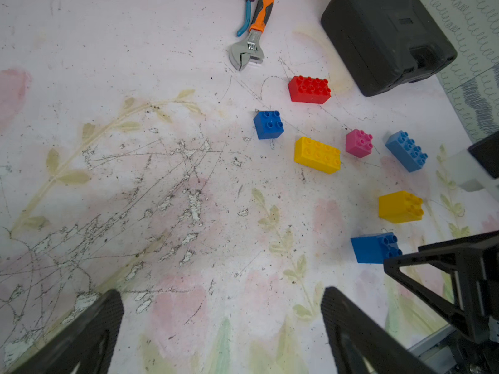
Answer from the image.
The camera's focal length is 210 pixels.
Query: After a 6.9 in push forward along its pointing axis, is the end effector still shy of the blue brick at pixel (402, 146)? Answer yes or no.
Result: yes
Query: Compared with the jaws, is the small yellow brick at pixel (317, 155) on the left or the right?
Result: right
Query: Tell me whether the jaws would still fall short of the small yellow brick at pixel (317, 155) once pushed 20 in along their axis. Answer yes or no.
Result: no
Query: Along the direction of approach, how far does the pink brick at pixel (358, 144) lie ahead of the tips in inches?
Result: 10.1 in
